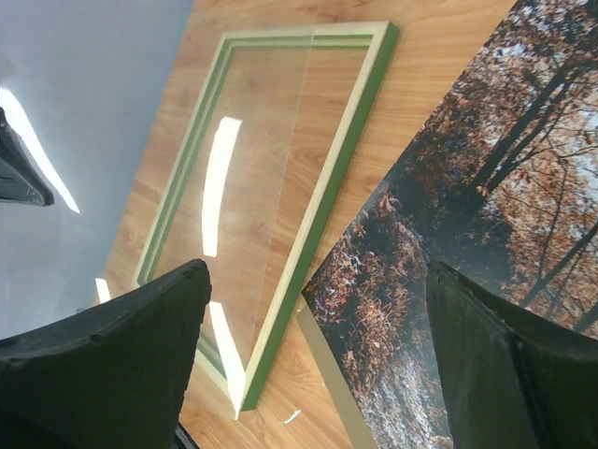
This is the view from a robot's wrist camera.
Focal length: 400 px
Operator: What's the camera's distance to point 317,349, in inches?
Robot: 15.5 inches
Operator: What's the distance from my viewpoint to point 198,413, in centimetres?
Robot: 51.1 centimetres
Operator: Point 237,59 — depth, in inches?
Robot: 24.7 inches
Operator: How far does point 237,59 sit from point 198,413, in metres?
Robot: 0.508 metres
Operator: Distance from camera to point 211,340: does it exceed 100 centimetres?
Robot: No
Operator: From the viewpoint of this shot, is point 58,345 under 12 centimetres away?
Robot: Yes
